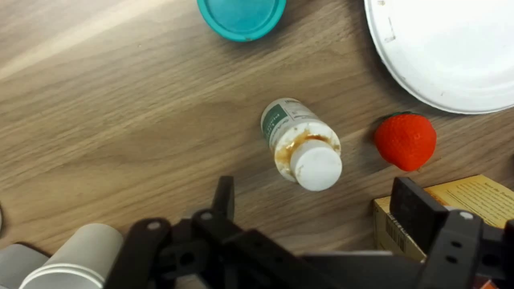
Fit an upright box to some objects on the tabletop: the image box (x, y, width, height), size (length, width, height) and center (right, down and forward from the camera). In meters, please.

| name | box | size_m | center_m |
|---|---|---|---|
| white plastic bottle | [261, 98, 81, 93] | [0.038, 0.037, 0.095] | [0.025, -0.008, 0.203] |

